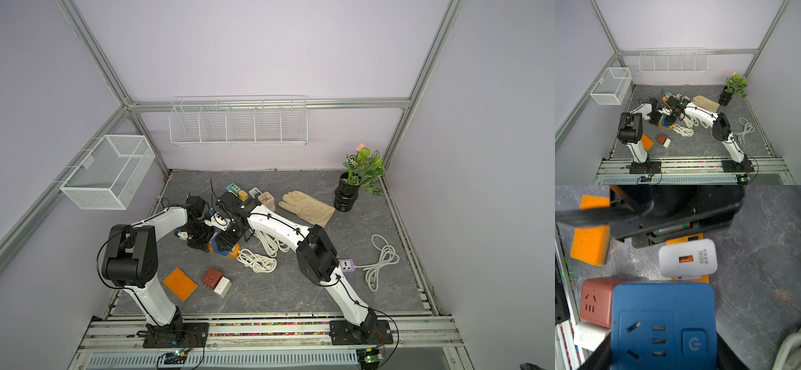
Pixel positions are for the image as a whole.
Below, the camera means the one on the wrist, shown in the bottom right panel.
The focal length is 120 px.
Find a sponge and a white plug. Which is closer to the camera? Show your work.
Sponge: at (589, 242), depth ≈ 21.7 cm
White plug: at (688, 259), depth ≈ 10.4 cm
Compare the depths: 10.4 < 21.7
Closer: white plug
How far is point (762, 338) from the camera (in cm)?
15.3
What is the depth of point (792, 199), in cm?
14.7
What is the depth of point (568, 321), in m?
0.259
